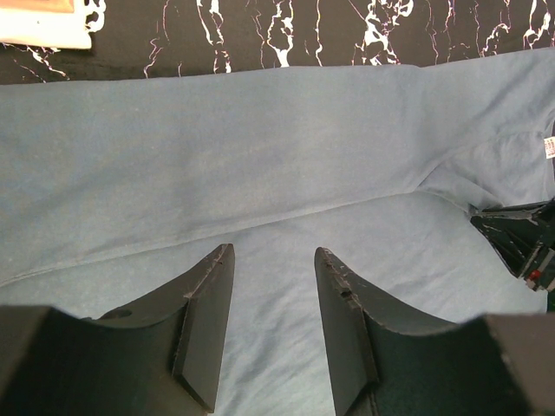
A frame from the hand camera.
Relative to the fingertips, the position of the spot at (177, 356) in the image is lower.
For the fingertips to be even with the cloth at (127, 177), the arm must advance 10.6 centimeters.
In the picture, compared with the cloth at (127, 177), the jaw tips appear lower.
